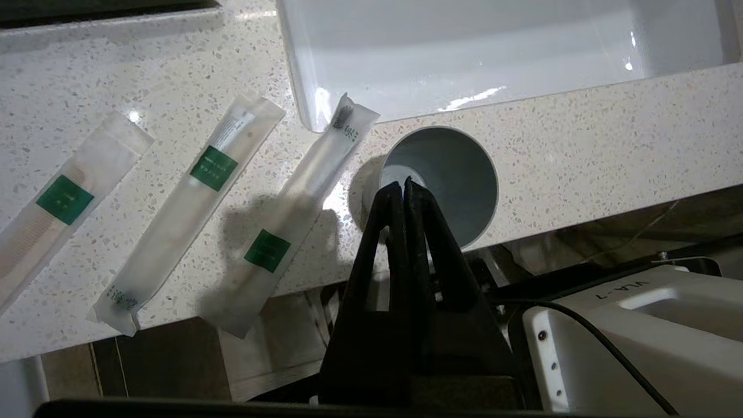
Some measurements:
Need depth of the green label at (65, 199) from the camera. Measure in centimetres. Round it. Leave out the unit. Answer: 29
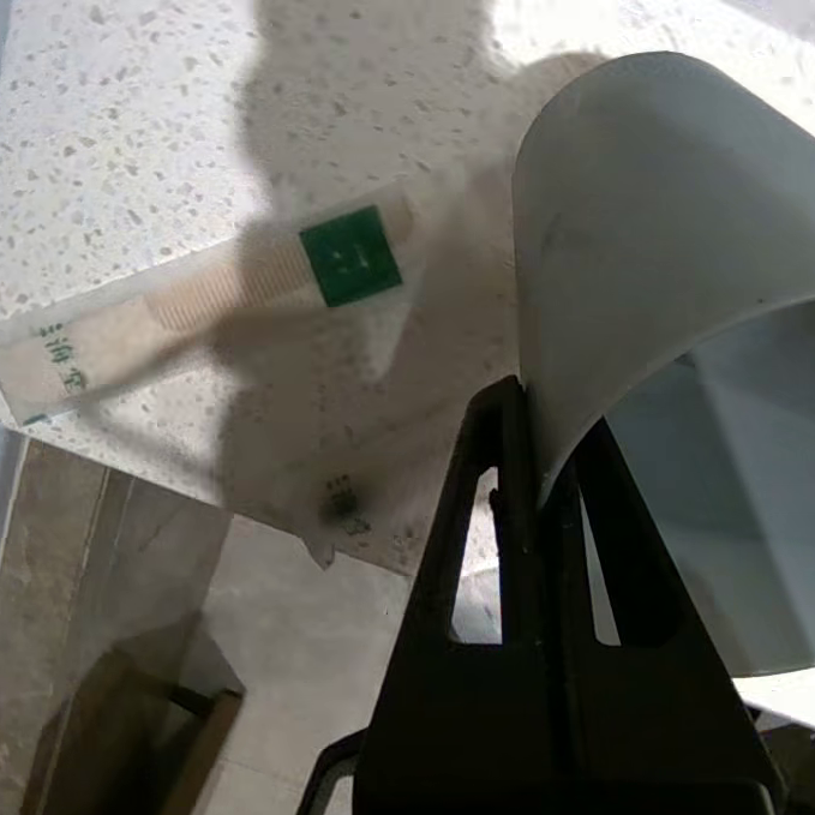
Need depth of the green square label from the camera. Measure in centimetres. Round it. Leave out the unit. Answer: 27
